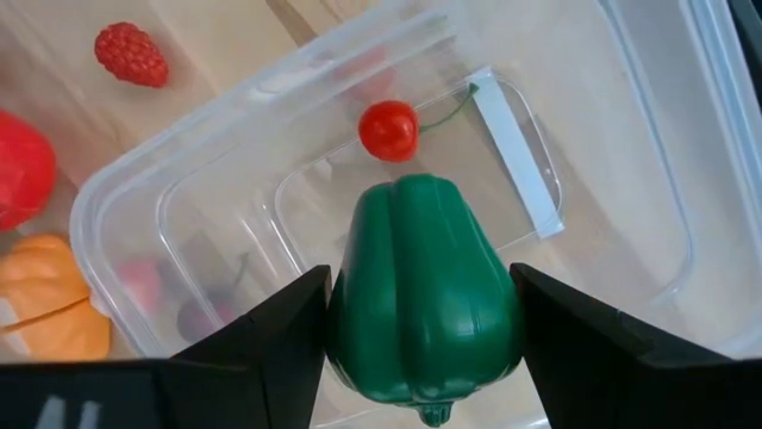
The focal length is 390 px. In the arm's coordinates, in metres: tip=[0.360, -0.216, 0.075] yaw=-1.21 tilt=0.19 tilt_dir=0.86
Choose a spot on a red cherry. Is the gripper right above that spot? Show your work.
Red cherry: pixel (389, 129)
Going straight down, the gripper lands at: (426, 280)
Offset right in the picture ~ -0.015 m
Offset up in the picture ~ 0.043 m
Picture right, in the arm's axes = (cos(yaw), sin(yaw)) = (cos(-1.21), sin(-1.21)) = (0.353, -0.936)
Picture up, in the arm's axes = (-sin(yaw), cos(yaw)) = (0.936, 0.353)
Move = offset right * picture right + offset up * picture up = -0.015 * (0.353, -0.936) + 0.043 * (0.936, 0.353) = (0.035, 0.029) m
New position = tip + move = (0.360, -0.216) + (0.035, 0.029) = (0.395, -0.187) m
Length of the move = sqrt(0.035**2 + 0.029**2) = 0.045 m
Lined up (within 0.02 m)? 0.045 >= 0.02, so no
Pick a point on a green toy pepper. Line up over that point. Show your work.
Green toy pepper: pixel (424, 303)
Going straight down, the gripper lands at: (426, 280)
Offset right in the picture ~ 0.000 m
Offset up in the picture ~ 0.006 m (measured parallel to the ground, though from here the point appears below the landing spot)
Picture right, in the arm's axes = (cos(yaw), sin(yaw)) = (cos(-1.21), sin(-1.21)) = (0.353, -0.936)
Picture up, in the arm's axes = (-sin(yaw), cos(yaw)) = (0.936, 0.353)
Move = offset right * picture right + offset up * picture up = 0.000 * (0.353, -0.936) + 0.006 * (0.936, 0.353) = (0.006, 0.002) m
New position = tip + move = (0.360, -0.216) + (0.006, 0.002) = (0.366, -0.214) m
Length of the move = sqrt(0.006**2 + 0.002**2) = 0.006 m
Lined up before the move (within 0.02 m)? 0.006 < 0.02, so yes
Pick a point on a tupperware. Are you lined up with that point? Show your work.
Tupperware: pixel (619, 179)
Going straight down, the gripper lands at: (426, 280)
Offset right in the picture ~ 0.090 m
Offset up in the picture ~ 0.021 m
Picture right, in the arm's axes = (cos(yaw), sin(yaw)) = (cos(-1.21), sin(-1.21)) = (0.353, -0.936)
Picture up, in the arm's axes = (-sin(yaw), cos(yaw)) = (0.936, 0.353)
Move = offset right * picture right + offset up * picture up = 0.090 * (0.353, -0.936) + 0.021 * (0.936, 0.353) = (0.051, -0.077) m
New position = tip + move = (0.360, -0.216) + (0.051, -0.077) = (0.411, -0.293) m
Length of the move = sqrt(0.051**2 + (-0.077)**2) = 0.092 m
Lined up (within 0.02 m)? 0.092 >= 0.02, so no
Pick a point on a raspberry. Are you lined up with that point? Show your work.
Raspberry: pixel (131, 54)
Going straight down, the gripper lands at: (426, 280)
Offset right in the picture ~ -0.126 m
Offset up in the picture ~ 0.075 m
Picture right, in the arm's axes = (cos(yaw), sin(yaw)) = (cos(-1.21), sin(-1.21)) = (0.353, -0.936)
Picture up, in the arm's axes = (-sin(yaw), cos(yaw)) = (0.936, 0.353)
Move = offset right * picture right + offset up * picture up = -0.126 * (0.353, -0.936) + 0.075 * (0.936, 0.353) = (0.026, 0.144) m
New position = tip + move = (0.360, -0.216) + (0.026, 0.144) = (0.386, -0.072) m
Length of the move = sqrt(0.026**2 + 0.144**2) = 0.146 m
Lined up (within 0.02 m)? 0.146 >= 0.02, so no
